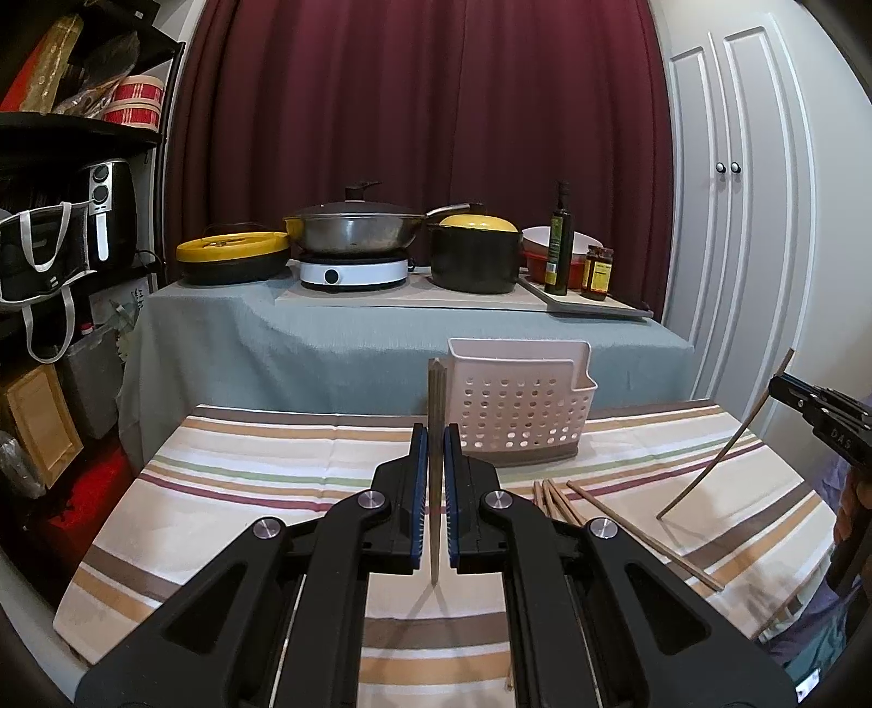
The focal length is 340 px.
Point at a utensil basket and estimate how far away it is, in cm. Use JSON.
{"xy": [519, 396], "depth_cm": 36.5}
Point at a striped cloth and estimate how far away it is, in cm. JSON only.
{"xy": [213, 500], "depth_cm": 29.1}
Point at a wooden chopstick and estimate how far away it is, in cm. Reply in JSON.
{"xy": [576, 488], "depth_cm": 35.4}
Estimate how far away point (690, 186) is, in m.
0.843
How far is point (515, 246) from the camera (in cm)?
72.8
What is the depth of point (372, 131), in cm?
89.6
